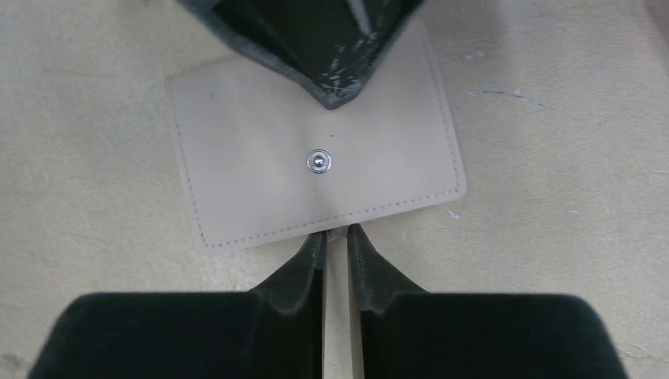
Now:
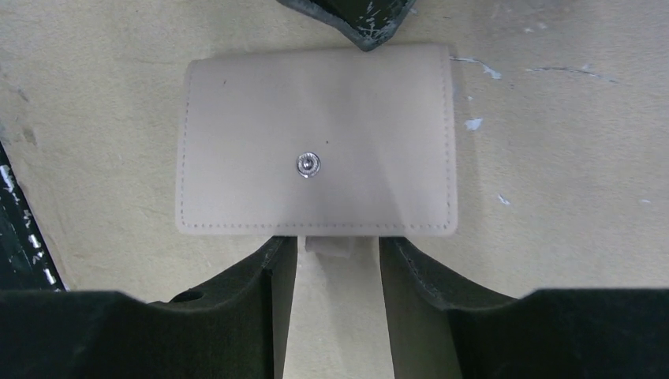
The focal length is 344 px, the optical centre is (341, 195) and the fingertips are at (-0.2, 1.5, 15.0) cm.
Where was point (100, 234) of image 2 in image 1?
[18, 267]
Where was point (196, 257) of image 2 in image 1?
[138, 287]
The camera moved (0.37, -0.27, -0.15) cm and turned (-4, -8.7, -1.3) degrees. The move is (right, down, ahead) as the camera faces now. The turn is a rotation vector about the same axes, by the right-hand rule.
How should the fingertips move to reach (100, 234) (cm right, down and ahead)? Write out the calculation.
Match in image 1: (18, 267)
Lens distortion: small
With the camera's turn undone = (18, 267) rotated by (4, 8.7, 1.3) degrees = (106, 230)
Parallax in x = 106 − 100 = 6 px, too small to triangulate
Depth ≈ 18.1 cm
Right of the camera = (x − centre x) × depth ÷ focal length = (100 − 341) × 18.1 ÷ 344 = -12.7 cm
Down from the camera = (y − centre y) × depth ÷ focal length = (234 − 195) × 18.1 ÷ 344 = 2.1 cm
From the fingertips = (right, down, depth) − fingertips = (-12.7, 2.1, 18.1) − (-0.2, 1.5, 15.0) = (-12.5, 0.6, 3.1) cm
Between the fingers? no
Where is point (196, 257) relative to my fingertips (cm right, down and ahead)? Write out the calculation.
Match in image 1: (138, 287)
Lens distortion: small
With the camera's turn undone = (138, 287) rotated by (4, 8.7, 1.3) degrees = (204, 252)
Parallax in x = 204 − 196 = 8 px, too small to triangulate
Depth ≈ 17.7 cm
Right of the camera = (x − centre x) × depth ÷ focal length = (196 − 341) × 17.7 ÷ 344 = -7.5 cm
Down from the camera = (y − centre y) × depth ÷ focal length = (257 − 195) × 17.7 ÷ 344 = 3.2 cm
From the fingertips = (right, down, depth) − fingertips = (-7.5, 3.2, 17.7) − (-0.2, 1.5, 15.0) = (-7.3, 1.7, 2.7) cm
Between the fingers? no
